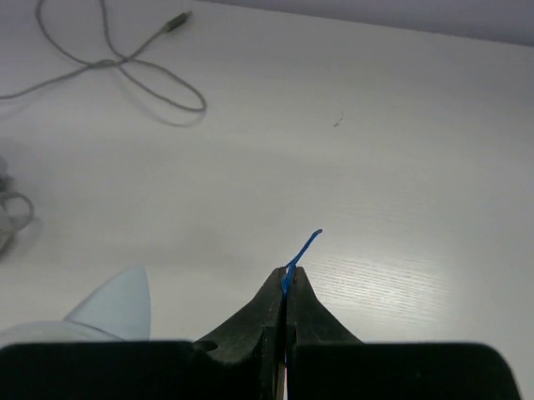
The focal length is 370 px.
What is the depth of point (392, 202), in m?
0.44
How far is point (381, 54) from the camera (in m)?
0.52
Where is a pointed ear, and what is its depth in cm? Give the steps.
Position in the image: (117, 309)
Opposite edges: (80, 303), (149, 303)
Apparent size = 149 - 80 = 69 px
Real size ≈ 7.4 cm
Depth = focal length · real size / apparent size = 370 · 7.4 / 69 = 39.7 cm
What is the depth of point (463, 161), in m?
0.46
